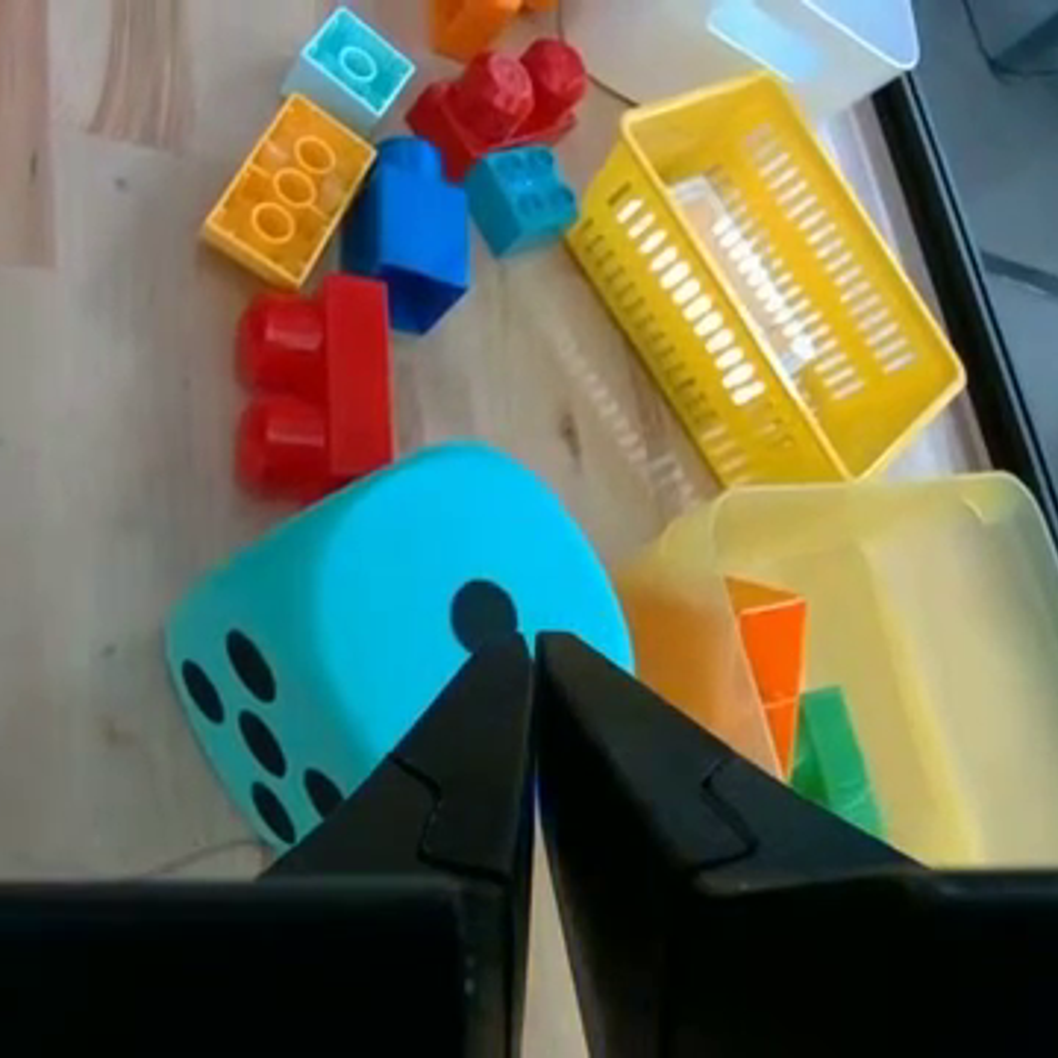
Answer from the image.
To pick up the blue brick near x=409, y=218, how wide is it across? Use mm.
39
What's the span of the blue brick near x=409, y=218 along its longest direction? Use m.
0.062
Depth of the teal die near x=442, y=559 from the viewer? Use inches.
8.0
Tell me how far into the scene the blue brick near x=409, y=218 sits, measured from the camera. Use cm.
29.6
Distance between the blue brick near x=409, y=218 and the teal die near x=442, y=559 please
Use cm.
13.9
